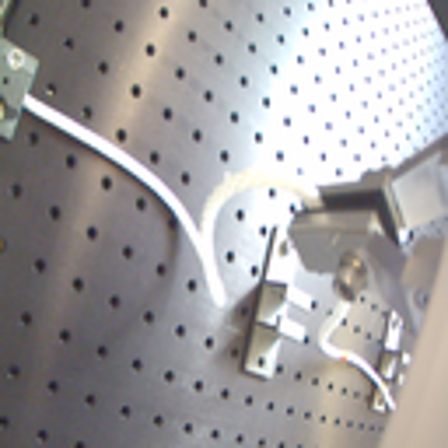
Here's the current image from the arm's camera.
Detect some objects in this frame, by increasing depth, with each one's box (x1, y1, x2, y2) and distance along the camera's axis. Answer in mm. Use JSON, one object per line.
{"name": "metal bracket", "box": [0, 38, 38, 140], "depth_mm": 171}
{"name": "white cable", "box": [24, 94, 224, 304], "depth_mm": 192}
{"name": "metal bracket", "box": [245, 231, 312, 378], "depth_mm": 282}
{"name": "metal bracket", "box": [371, 312, 410, 413], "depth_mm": 392}

